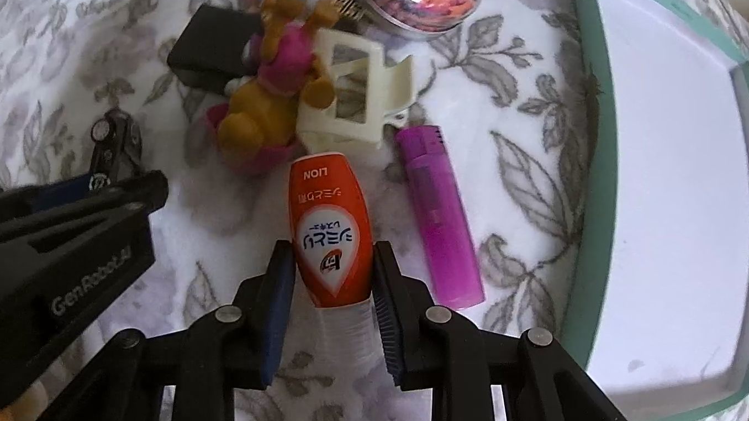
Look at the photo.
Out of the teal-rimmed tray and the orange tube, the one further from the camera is the teal-rimmed tray.
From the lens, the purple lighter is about 13.4 cm away.
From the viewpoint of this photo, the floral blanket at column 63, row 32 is 22.0 cm away.
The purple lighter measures 2.1 cm across.
